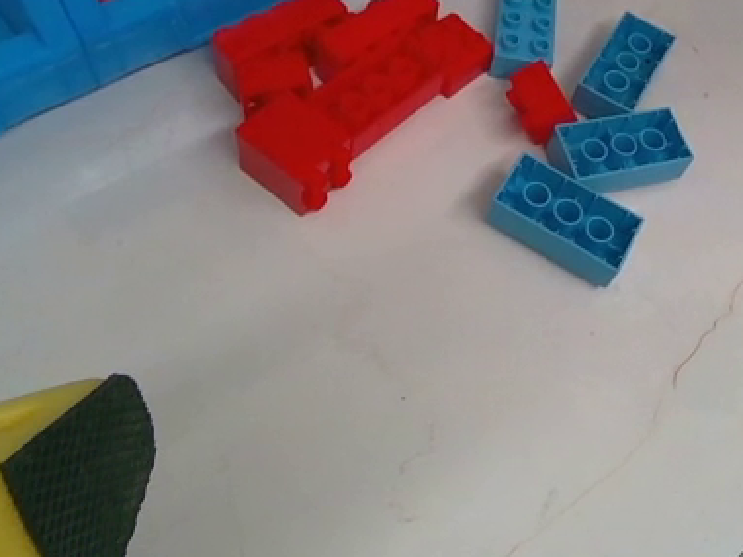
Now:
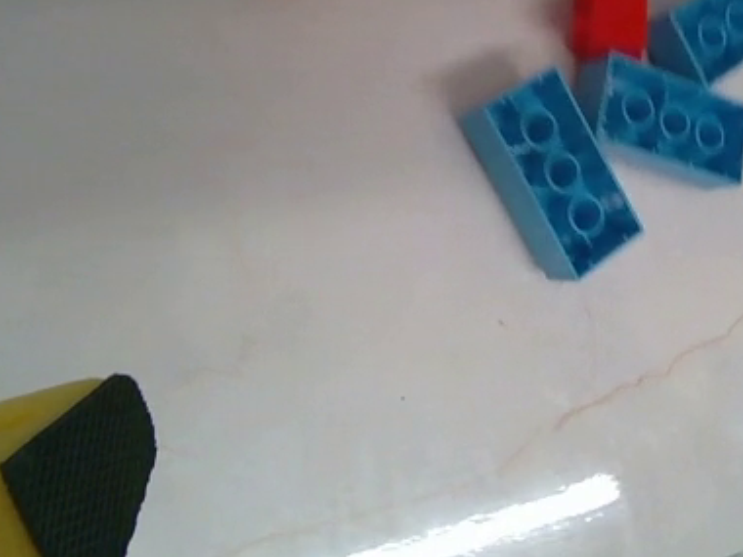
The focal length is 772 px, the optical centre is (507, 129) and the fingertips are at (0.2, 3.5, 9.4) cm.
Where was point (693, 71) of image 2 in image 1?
[617, 108]
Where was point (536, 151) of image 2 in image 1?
[545, 209]
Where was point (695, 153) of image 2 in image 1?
[650, 156]
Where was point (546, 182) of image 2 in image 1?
[562, 223]
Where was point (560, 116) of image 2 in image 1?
[546, 180]
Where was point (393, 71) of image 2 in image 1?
[430, 215]
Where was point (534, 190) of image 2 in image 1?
[558, 233]
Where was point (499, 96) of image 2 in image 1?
[501, 189]
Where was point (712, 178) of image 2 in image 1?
[674, 165]
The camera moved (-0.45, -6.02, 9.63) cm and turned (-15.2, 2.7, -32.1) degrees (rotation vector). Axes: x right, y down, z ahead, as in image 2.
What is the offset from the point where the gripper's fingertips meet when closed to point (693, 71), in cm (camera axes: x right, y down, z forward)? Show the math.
Same point in image 1: (617, 108)
Lens distortion: small
Without the rotation = (617, 108) rotated by (15.2, -2.7, 32.1) degrees = (636, -37)
Shift in y = -37 - 71 = -108 px
Pixels from centre = -37 - 129 = -166 px
Depth = (focal length * move down - pixels from centre * move ahead) / shift = (772 * (-6.02) - (-166) * 9.63) / (-108) = (-4647.44 - (-1598.58)) / (-108) = -3048.86 / (-108) = 28.2 cm
Right of the camera = (x - centre x) * depth / focal length = (693 - 507) * 28.2 / 772 = 6.8 cm
Down from the camera = (y - centre y) * depth / focal length = (71 - 129) * 28.2 / 772 = -2.1 cm
From the fingertips = (right, down, depth) - fingertips = (6.8, -2.1, 28.2) - (0.2, 3.5, 9.4) = (6.6, -5.6, 18.8) cm
Between the fingers? no
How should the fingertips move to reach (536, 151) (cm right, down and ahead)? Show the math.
Same point in image 1: (545, 209)
Lens distortion: small
Without the rotation = (545, 209) rotated by (15.2, -2.7, 32.1) degrees = (518, 12)
Shift in y = 12 - 151 = -139 px
Pixels from centre = 12 - 129 = -117 px
Depth = (focal length * move down - pixels from centre * move ahead) / shift = (772 * (-6.02) - (-117) * 9.63) / (-139) = (-4647.44 - (-1126.71)) / (-139) = -3520.73 / (-139) = 25.3 cm
Right of the camera = (x - centre x) * depth / focal length = (536 - 507) * 25.3 / 772 = 1.0 cm
Down from the camera = (y - centre y) * depth / focal length = (151 - 129) * 25.3 / 772 = 0.7 cm
From the fingertips = (right, down, depth) - fingertips = (1.0, 0.7, 25.3) - (0.2, 3.5, 9.4) = (0.8, -2.8, 15.9) cm
Between the fingers? no
